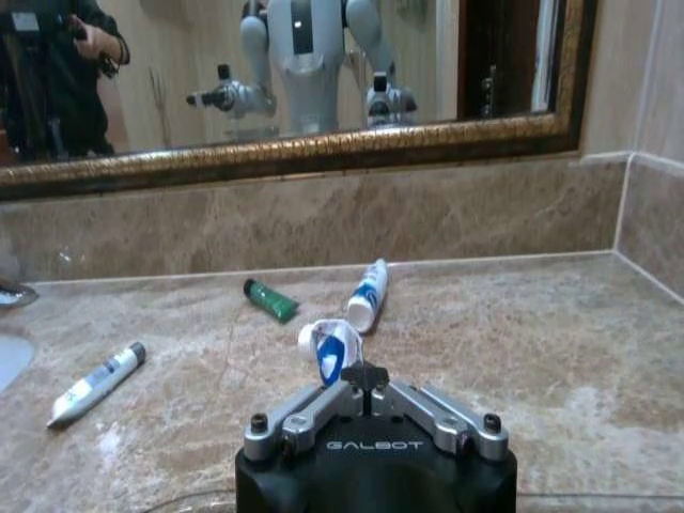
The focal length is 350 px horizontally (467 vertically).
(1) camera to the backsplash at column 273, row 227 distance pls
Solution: The range from the camera to the backsplash at column 273, row 227 is 0.630 m.
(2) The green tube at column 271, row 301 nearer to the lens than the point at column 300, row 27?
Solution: Yes
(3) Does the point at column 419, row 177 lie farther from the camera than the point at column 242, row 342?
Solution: Yes
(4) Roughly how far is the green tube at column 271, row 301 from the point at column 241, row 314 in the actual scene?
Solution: The point at column 241, row 314 lies at a distance from the green tube at column 271, row 301 of about 0.054 m.
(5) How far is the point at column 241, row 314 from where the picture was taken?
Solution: The range from the camera to the point at column 241, row 314 is 0.537 m.
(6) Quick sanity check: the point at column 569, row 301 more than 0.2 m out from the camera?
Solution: Yes
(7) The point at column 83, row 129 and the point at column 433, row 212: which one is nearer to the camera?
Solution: Between the point at column 83, row 129 and the point at column 433, row 212, the lens is nearest to the point at column 433, row 212.
